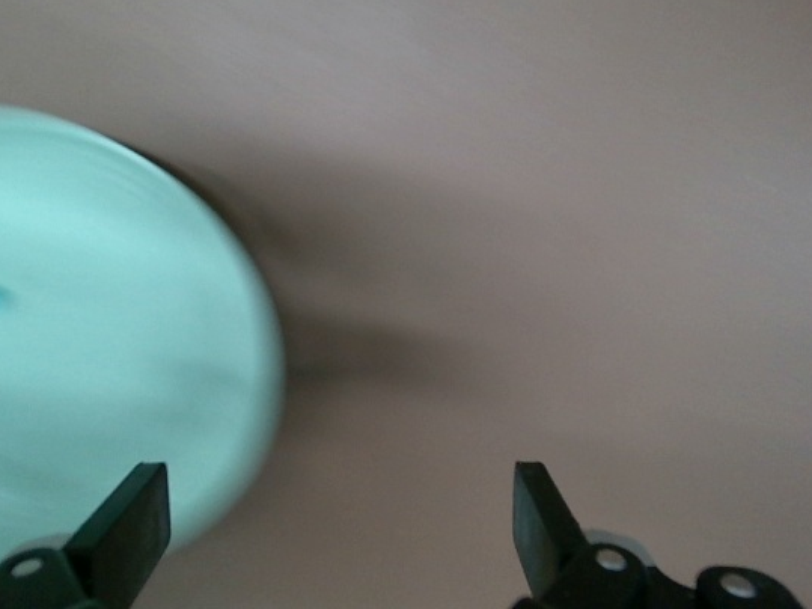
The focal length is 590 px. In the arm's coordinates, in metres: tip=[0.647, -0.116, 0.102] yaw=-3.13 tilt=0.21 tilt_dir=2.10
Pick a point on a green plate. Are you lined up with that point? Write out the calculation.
Green plate: pixel (74, 338)
Going straight down, the gripper lands at: (332, 328)
Error right in the image ≈ -0.112 m
Error up in the image ≈ 0.004 m
Image right, in the arm's axes = (cos(yaw), sin(yaw)) = (cos(-3.13), sin(-3.13)) = (-1.000, -0.012)
Image up, in the arm's axes = (-sin(yaw), cos(yaw)) = (0.012, -1.000)
Move = error right × image right + error up × image up = -0.112 × (-1.000, -0.012) + 0.004 × (0.012, -1.000) = (0.112, -0.003) m
Target = tip + move = (0.647, -0.116) + (0.112, -0.003) = (0.759, -0.119) m
Length of the move = √(0.112² + (-0.003)²) = 0.112 m
Lined up (within 0.02 m)? 0.112 ≥ 0.02, so no
